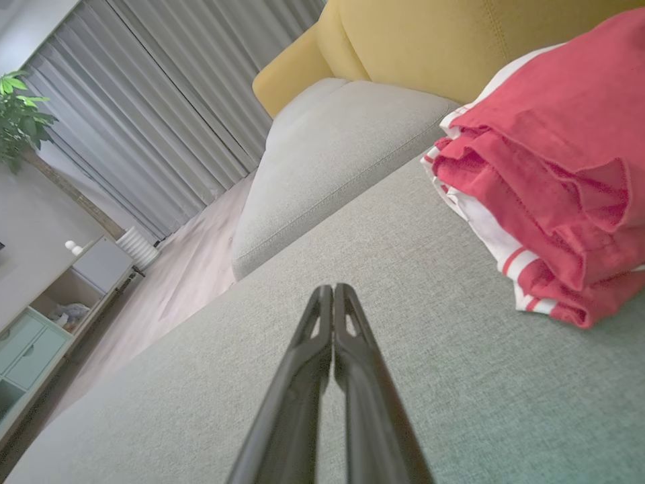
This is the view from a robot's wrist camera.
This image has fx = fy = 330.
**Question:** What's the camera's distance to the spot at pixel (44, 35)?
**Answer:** 3.00 metres

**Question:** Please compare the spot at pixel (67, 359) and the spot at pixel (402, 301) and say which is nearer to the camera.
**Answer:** the spot at pixel (402, 301)

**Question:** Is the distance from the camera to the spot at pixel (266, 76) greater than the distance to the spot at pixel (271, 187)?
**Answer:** yes

